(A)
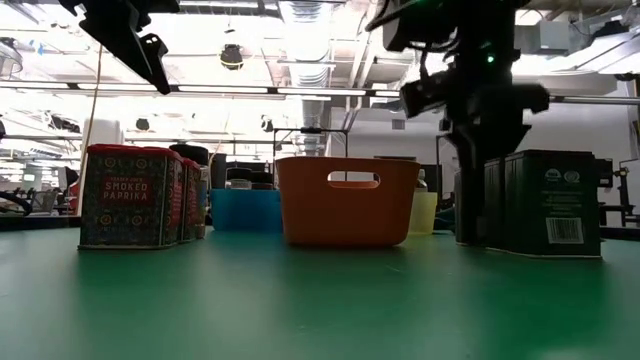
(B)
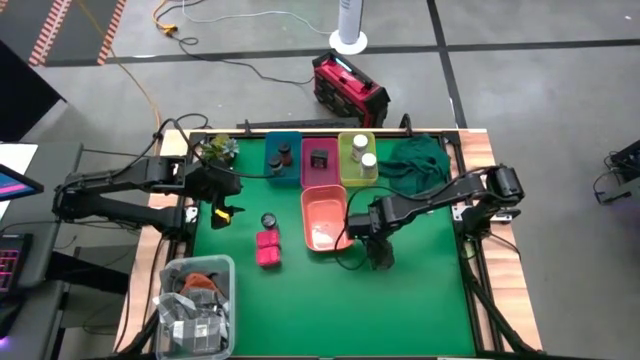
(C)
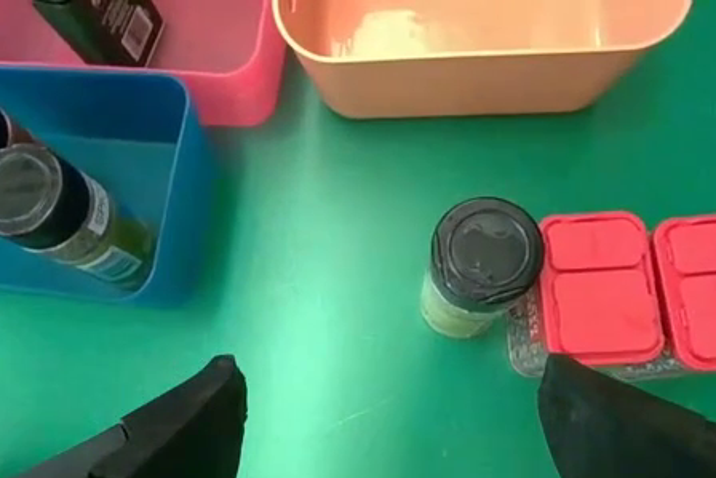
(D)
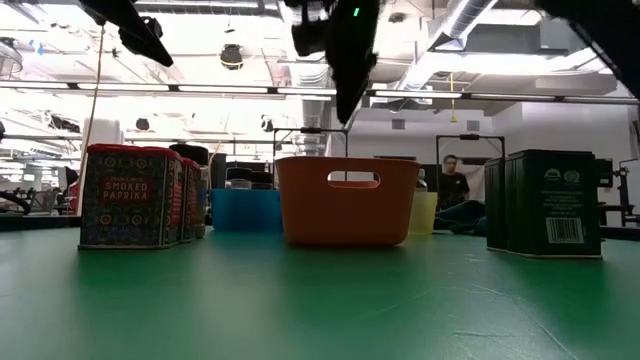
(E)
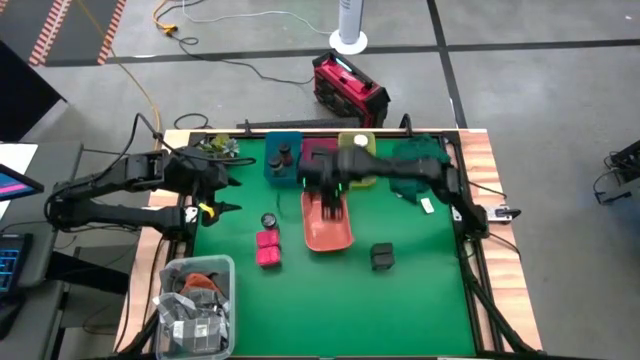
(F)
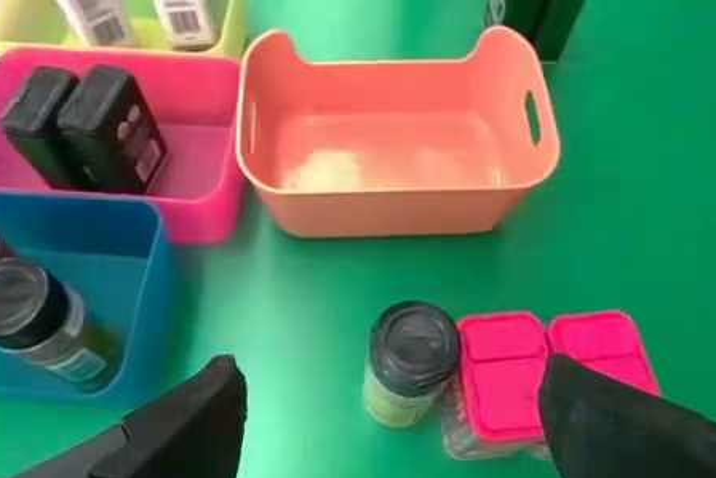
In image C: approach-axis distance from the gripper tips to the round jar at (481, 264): 0.10 m.
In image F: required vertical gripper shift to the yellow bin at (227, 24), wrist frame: Up by 0.11 m.
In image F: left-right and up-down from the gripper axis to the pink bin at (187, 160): Left by 0.14 m / up by 0.01 m.
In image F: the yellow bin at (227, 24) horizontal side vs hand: Left.
